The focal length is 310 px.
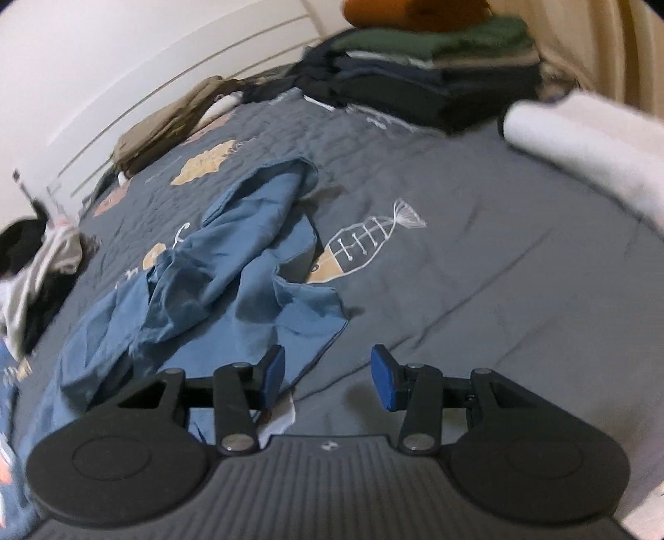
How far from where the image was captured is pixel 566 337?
0.538ft

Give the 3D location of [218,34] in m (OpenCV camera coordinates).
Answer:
(-0.581, -1.295, 1.175)

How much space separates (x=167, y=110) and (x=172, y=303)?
1.310 metres

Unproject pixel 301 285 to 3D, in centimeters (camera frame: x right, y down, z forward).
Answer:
(-2.1, 0.4, 23.3)

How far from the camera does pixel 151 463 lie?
4.4 cm

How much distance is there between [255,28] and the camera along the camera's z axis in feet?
4.002

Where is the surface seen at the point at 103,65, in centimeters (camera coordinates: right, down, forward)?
(-123.4, -117.6, 103.7)

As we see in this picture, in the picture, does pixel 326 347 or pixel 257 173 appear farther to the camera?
pixel 257 173

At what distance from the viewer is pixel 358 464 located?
5.1 centimetres

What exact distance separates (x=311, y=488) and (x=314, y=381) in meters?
0.179

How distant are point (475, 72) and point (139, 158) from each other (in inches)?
53.74

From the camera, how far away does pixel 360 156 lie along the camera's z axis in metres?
0.425

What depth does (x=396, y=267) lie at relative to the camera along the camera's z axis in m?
0.261

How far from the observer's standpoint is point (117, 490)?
35 millimetres

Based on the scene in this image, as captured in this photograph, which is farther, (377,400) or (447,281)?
(447,281)

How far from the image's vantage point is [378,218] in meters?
0.311

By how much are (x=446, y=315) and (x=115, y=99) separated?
73.28 inches

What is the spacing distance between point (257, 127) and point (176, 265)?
65.7 centimetres

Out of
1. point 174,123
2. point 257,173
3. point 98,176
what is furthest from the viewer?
point 98,176

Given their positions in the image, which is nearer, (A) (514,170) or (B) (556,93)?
(A) (514,170)

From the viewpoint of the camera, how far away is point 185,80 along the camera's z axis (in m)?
1.258

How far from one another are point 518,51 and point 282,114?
640 millimetres

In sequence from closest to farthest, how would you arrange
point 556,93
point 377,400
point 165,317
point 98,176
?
point 377,400 → point 165,317 → point 556,93 → point 98,176
